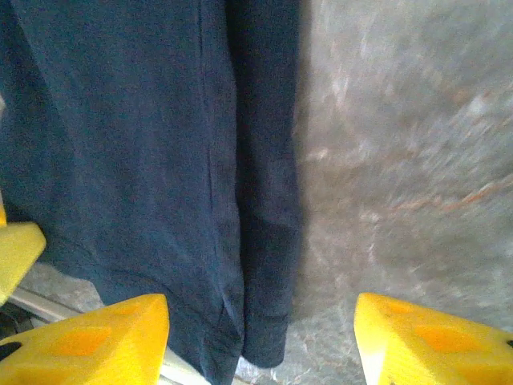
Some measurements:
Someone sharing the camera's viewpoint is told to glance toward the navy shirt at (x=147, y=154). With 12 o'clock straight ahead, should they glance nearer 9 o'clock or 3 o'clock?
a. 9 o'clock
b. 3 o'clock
a.
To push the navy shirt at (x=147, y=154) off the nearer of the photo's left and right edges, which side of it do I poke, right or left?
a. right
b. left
a.
